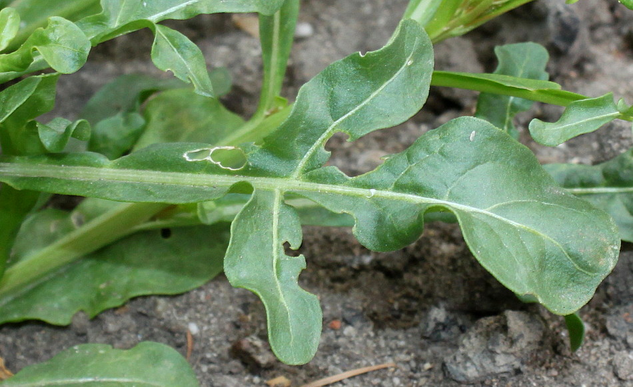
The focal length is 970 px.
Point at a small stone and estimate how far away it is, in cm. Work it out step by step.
Position in the image: (495, 346)
Edges: (448, 373), (540, 321)
Apparent span = sqrt((540 - 448)**2 + (373 - 321)**2) = 106 px
Physical span ~ 2.3 cm
Depth = focal length * physical span / apparent span = 970 * 2.3 / 106 = 21.0 cm
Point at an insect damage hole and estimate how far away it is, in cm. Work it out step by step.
Position in the image: (219, 156)
Edges: (182, 154), (245, 159)
Apparent span = sqrt((245 - 182)**2 + (159 - 154)**2) = 63 px
Physical span ~ 1.5 cm
Depth = focal length * physical span / apparent span = 970 * 1.5 / 63 = 23.1 cm
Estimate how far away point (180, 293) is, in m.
0.245
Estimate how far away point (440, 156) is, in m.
0.200
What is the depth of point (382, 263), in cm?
24.4
